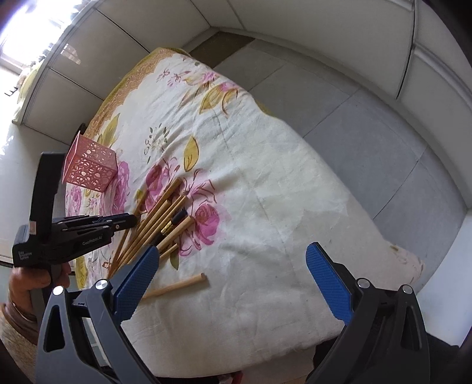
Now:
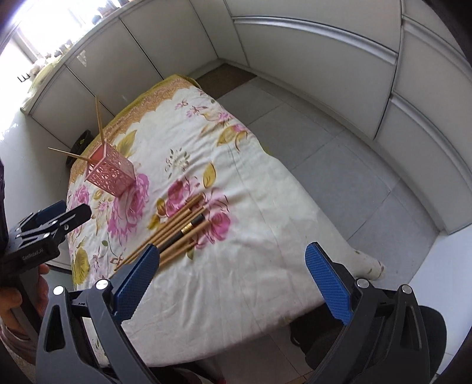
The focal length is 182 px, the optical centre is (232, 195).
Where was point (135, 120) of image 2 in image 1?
[119, 103]
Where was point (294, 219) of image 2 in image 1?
[312, 212]
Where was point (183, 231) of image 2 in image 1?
[163, 232]
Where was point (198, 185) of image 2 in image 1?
[177, 167]
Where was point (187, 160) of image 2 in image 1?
[166, 137]
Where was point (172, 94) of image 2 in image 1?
[154, 66]
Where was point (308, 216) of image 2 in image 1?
[333, 206]
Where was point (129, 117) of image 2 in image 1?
[114, 101]
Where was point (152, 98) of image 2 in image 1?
[135, 76]
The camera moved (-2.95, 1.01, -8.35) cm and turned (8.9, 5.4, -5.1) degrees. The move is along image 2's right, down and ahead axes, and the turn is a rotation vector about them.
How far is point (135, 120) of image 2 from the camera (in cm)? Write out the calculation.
Match in image 1: (119, 103)
Lens distortion: too large to triangulate
Depth ≈ 48.5 cm
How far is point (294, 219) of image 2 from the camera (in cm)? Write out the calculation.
Match in image 1: (312, 212)
Lens distortion: too large to triangulate
Depth ≈ 22.1 cm
